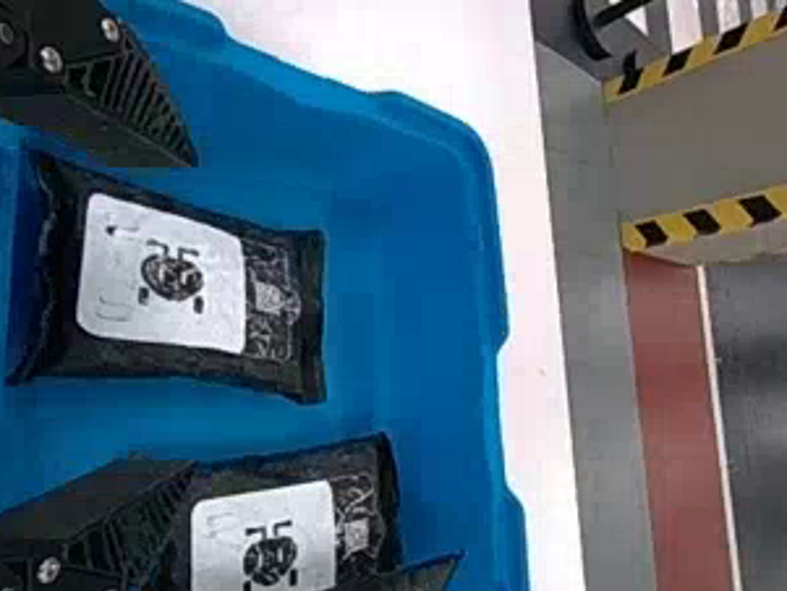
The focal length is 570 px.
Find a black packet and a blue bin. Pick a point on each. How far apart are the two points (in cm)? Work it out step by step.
Black packet: at (184, 299), depth ≈ 23.0 cm
Blue bin: at (338, 160), depth ≈ 30.2 cm
Offset in the image plane ≈ 9.3 cm
Depth offset = 30.2 − 23.0 = 7.2 cm
Total distance = √(offset in the image plane² + depth offset²) = √(9.3² + 7.2²) = 11.8 cm
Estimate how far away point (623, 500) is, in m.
2.065
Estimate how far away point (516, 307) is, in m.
0.454
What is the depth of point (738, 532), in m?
2.899
